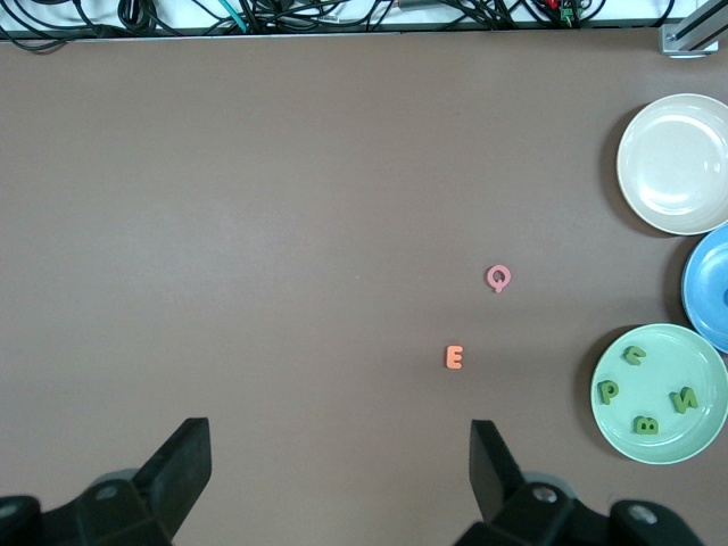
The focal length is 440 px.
<question>For the log: distance between the cream plate @ [677, 163] and the pale green plate @ [660, 388], in millimeters?</question>
<answer>329 millimeters</answer>
<question>Estimate the distance from the camera to the cream plate @ [677, 163]. Report lengths in millimeters.</question>
<answer>636 millimeters</answer>
<question>depth from camera for the pale green plate @ [660, 388]
Report lengths in millimeters.</question>
<answer>636 millimeters</answer>
<question>What's the distance to the spot at [272, 149] from the camera position, in millimeters?</question>
<answer>630 millimeters</answer>
<question>Tell me how far into the scene the spot at [231, 68] sits, measured from the camera. Report lengths in millimeters.</question>
<answer>628 millimeters</answer>
